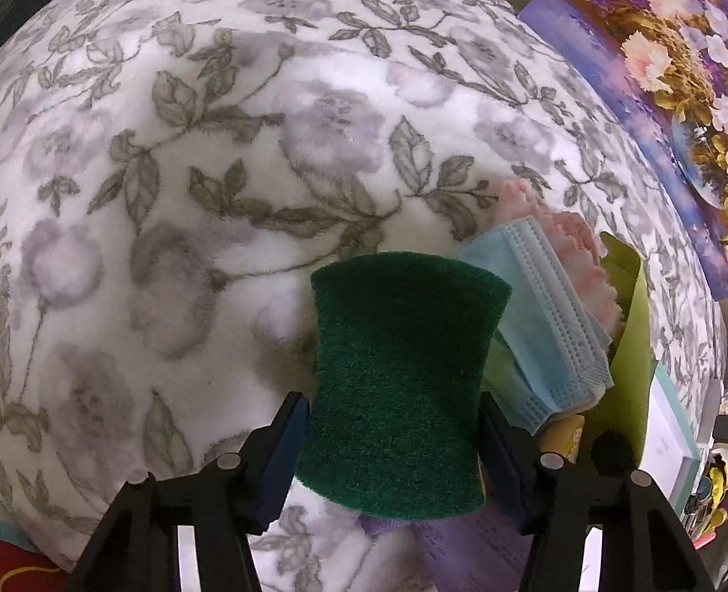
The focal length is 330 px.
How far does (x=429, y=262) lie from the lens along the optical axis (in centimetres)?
11.1

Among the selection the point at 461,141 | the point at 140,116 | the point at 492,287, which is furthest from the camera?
the point at 461,141

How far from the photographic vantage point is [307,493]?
5.07 inches

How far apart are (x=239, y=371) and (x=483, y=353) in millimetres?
99

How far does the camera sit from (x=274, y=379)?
0.441 ft

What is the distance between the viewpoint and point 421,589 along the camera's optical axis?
0.13m

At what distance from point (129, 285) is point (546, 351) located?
17.9cm

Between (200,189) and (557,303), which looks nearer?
(557,303)

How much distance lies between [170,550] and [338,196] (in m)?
0.16

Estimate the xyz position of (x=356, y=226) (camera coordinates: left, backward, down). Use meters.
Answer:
(0.004, -0.156, -0.034)

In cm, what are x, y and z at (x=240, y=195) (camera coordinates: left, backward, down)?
(5.9, -14.2, -4.8)

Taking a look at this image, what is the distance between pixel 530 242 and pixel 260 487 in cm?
13.2

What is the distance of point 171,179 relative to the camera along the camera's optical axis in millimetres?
133

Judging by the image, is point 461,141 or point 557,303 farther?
point 461,141

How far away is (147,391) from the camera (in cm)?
11.7

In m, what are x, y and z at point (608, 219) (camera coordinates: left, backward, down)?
(-0.214, -0.223, -0.072)

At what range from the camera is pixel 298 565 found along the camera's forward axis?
0.392ft

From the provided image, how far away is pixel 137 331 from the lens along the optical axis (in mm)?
119

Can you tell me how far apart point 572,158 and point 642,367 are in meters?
0.18

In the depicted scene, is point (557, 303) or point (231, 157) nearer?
point (557, 303)

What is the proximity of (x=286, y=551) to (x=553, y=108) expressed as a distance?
1.267 feet

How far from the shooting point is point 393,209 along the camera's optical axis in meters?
0.16

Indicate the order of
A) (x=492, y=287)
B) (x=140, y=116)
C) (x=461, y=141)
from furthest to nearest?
(x=461, y=141) → (x=140, y=116) → (x=492, y=287)
